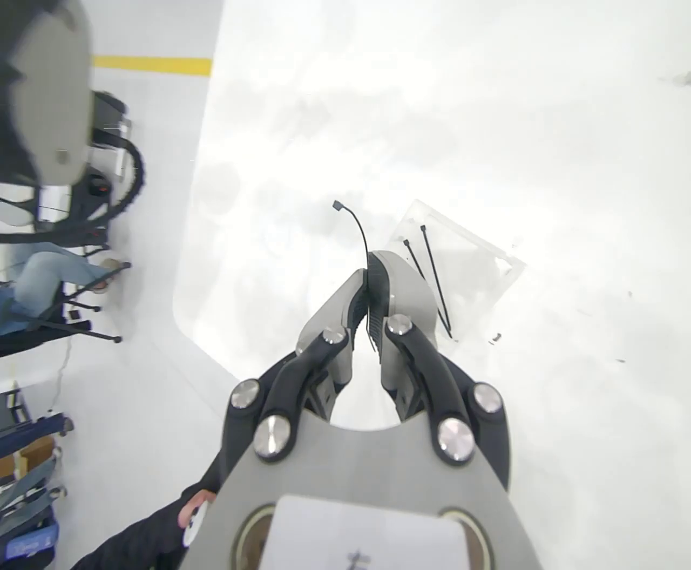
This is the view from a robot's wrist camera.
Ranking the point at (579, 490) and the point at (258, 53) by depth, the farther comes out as the point at (258, 53).
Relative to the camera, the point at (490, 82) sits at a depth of 20.1 centimeters.
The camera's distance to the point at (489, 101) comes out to 20.1 centimeters.
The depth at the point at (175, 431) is 168.7 centimeters.
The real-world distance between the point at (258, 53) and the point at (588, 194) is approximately 42.0 centimeters.
